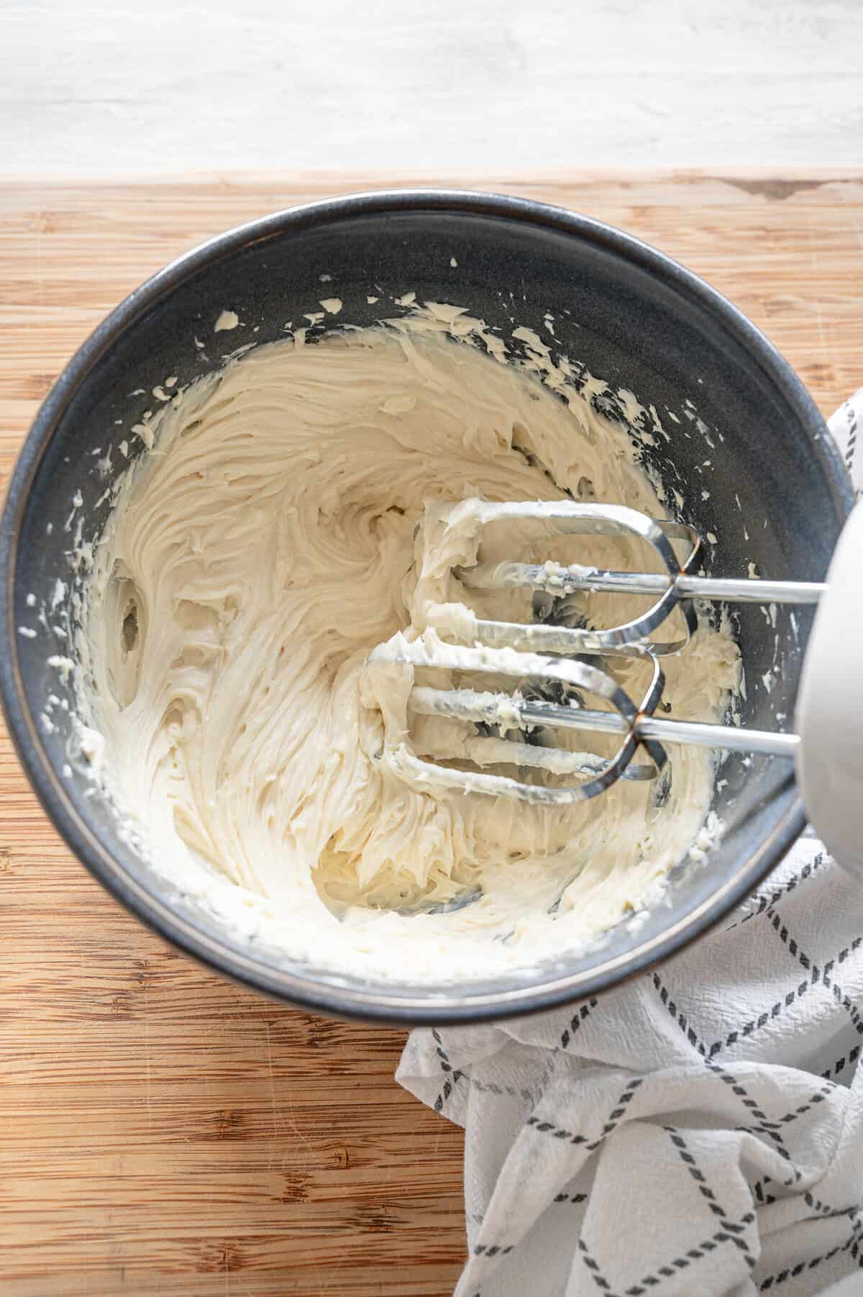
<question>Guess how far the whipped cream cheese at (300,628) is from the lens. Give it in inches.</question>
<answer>18.1 in</answer>
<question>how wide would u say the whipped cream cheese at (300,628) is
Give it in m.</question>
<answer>0.175 m</answer>
